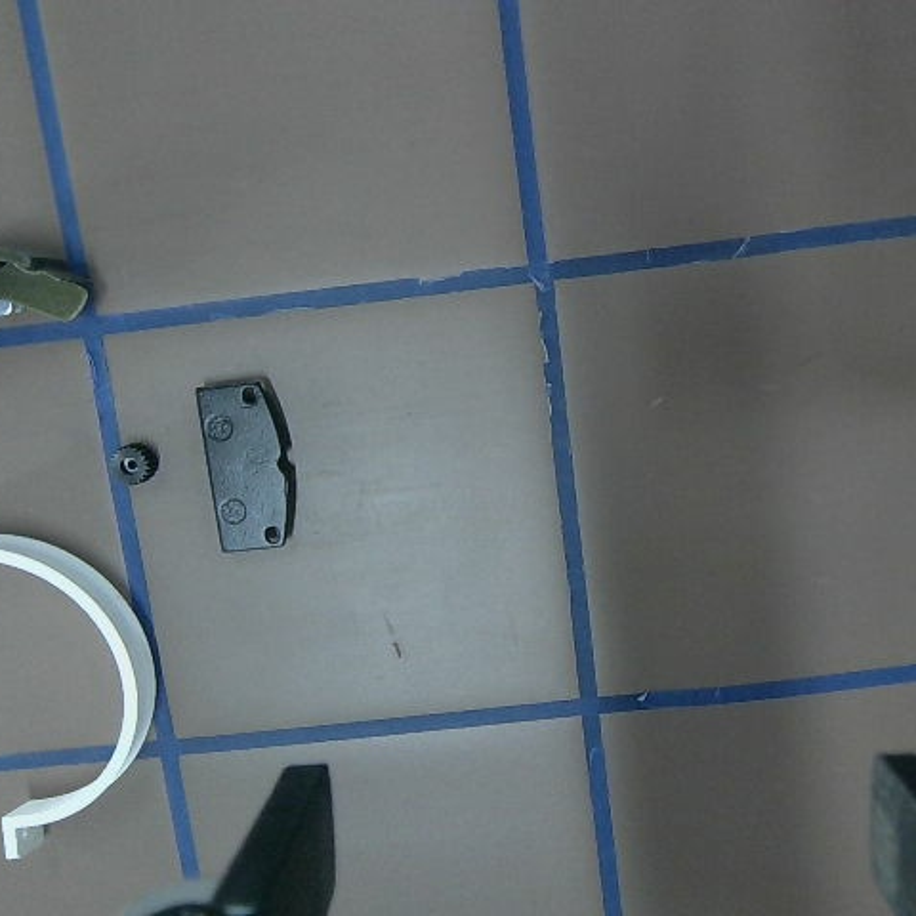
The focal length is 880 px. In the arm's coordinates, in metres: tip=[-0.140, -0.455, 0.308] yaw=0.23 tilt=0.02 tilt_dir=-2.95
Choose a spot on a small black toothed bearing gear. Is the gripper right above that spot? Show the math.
Small black toothed bearing gear: pixel (136, 462)
Going straight down, the gripper lands at: (566, 502)
Error right in the picture ~ -0.227 m
Error up in the picture ~ 0.027 m
Picture right, in the arm's axes = (cos(yaw), sin(yaw)) = (cos(0.23), sin(0.23)) = (0.974, 0.228)
Picture up, in the arm's axes = (-sin(yaw), cos(yaw)) = (-0.228, 0.974)
Move = error right * picture right + error up * picture up = -0.227 * (0.974, 0.228) + 0.027 * (-0.228, 0.974) = (-0.227, -0.025) m
New position = tip + move = (-0.140, -0.455) + (-0.227, -0.025) = (-0.367, -0.480) m
Length of the move = sqrt((-0.227)**2 + (-0.025)**2) = 0.228 m
Lined up (within 0.02 m)? 0.228 >= 0.02, so no
